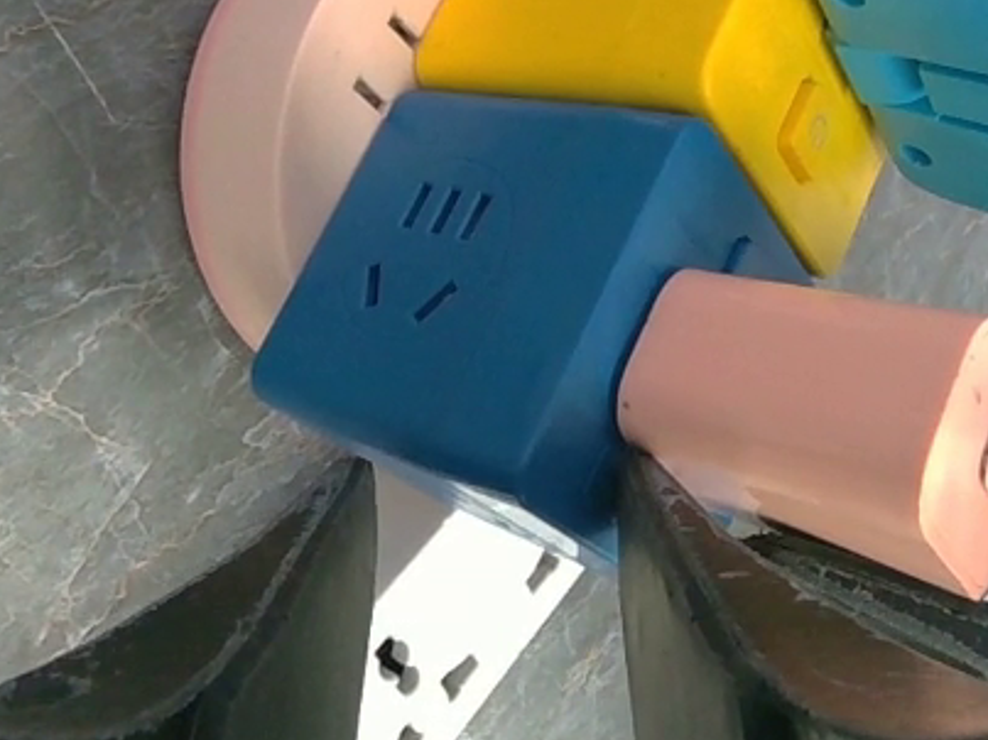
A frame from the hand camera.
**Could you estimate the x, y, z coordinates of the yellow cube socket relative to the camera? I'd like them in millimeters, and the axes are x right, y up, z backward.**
19, 53, -161

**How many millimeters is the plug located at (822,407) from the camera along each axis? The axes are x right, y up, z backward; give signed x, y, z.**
38, -7, -126

